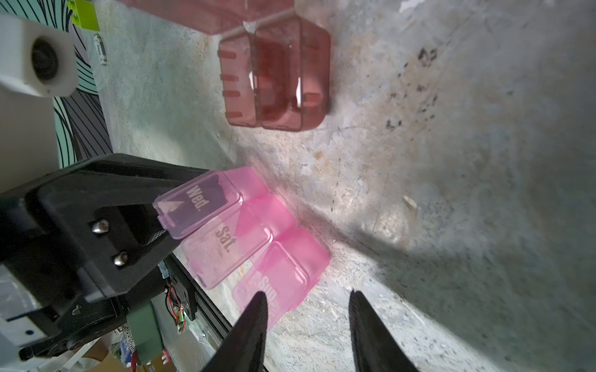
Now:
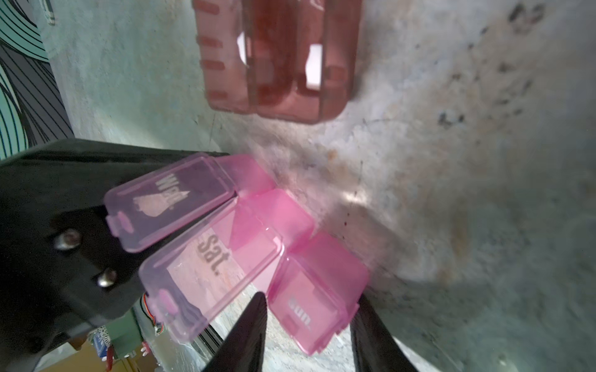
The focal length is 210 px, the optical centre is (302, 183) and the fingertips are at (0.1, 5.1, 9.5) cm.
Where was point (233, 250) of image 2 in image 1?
[238, 236]
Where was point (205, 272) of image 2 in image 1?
[220, 249]
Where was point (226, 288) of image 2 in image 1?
[232, 260]
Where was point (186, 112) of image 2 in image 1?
[210, 129]
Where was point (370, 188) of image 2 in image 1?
[346, 179]
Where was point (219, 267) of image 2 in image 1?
[229, 247]
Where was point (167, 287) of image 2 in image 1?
[196, 258]
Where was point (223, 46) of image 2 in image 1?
[239, 80]
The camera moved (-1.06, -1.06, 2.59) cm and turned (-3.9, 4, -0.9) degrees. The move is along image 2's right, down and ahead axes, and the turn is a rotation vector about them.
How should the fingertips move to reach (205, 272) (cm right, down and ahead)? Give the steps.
In image 1: (220, 249)
Lens distortion: small
Corrected for the turn = (220, 249) rotated by (3.9, -4, 0.9) degrees = (203, 234)
Disparity in y = 234 - 272 = -38 px
Pixels from centre = 234 - 183 = 51 px
Depth = (focal length × move down - pixels from centre × move ahead) / disparity = (210 × (-1.06) - 51 × 2.59) / (-38) = (-222.6 - 132.09) / (-38) = -354.69 / (-38) = 9.3 cm
Right of the camera ≈ -4.3 cm
Down from the camera ≈ 3.7 cm
From the fingertips = (right, down, depth) - fingertips = (-4.3, 3.7, 9.3) - (0.1, 5.1, 9.5) = (-4.4, -1.4, -0.2) cm
Between the fingers? maybe
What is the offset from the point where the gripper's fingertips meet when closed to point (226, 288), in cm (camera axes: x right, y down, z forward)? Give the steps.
In image 1: (232, 260)
Lens distortion: small
Corrected for the turn = (232, 260) rotated by (3.9, -4, 0.9) degrees = (216, 245)
Disparity in y = 245 - 288 = -43 px
Pixels from centre = 245 - 183 = 62 px
Depth = (focal length × move down - pixels from centre × move ahead) / disparity = (210 × (-1.06) - 62 × 2.59) / (-43) = (-222.6 - 160.58) / (-43) = -383.18 / (-43) = 8.9 cm
Right of the camera ≈ -3.3 cm
Down from the camera ≈ 4.2 cm
From the fingertips = (right, down, depth) - fingertips = (-3.3, 4.2, 8.9) - (0.1, 5.1, 9.5) = (-3.4, -0.9, -0.6) cm
Between the fingers? maybe
